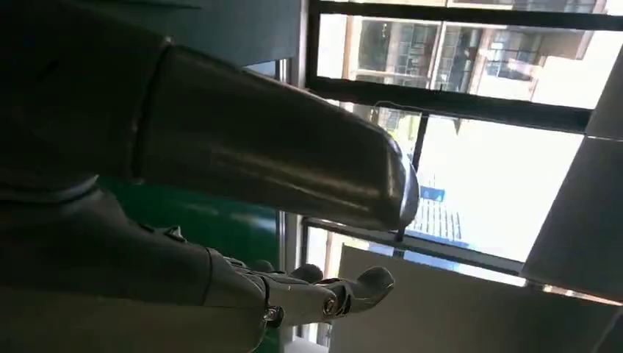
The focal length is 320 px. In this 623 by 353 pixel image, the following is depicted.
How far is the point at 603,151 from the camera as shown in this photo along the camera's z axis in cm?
136.2

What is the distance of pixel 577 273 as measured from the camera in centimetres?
155.4

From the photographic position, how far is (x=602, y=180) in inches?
54.98

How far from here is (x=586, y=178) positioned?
142.0cm

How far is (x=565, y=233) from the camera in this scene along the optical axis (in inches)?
60.27

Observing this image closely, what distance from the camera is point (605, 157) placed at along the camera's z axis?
136.6cm

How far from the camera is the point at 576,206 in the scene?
1474mm
